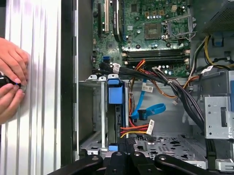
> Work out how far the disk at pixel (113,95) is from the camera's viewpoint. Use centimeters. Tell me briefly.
Estimated at 23.3 cm.
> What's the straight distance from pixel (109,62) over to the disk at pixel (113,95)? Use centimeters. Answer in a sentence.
They're about 16.6 cm apart.
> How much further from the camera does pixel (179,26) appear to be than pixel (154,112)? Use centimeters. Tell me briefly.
Roughly 10.1 cm.
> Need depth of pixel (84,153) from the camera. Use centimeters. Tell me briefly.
Around 23.0 cm.
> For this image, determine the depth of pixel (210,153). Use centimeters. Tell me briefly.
20.1 cm from the camera.
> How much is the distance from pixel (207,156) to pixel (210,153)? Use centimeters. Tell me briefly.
~0.5 cm
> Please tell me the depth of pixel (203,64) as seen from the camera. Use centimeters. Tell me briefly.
35.5 cm, roughly.
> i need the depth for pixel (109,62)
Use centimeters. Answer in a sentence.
It's roughly 37.9 cm from the lens.
